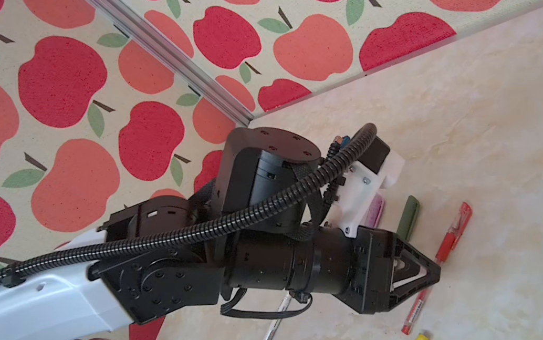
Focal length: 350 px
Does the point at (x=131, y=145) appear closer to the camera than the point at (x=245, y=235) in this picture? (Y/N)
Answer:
N
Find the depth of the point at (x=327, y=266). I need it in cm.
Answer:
28.7
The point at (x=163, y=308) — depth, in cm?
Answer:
25.0
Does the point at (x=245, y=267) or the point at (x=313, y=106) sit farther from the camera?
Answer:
point at (x=313, y=106)
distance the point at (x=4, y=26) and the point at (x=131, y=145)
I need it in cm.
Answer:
29.6
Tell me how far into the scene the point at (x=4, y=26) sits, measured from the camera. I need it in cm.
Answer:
72.9
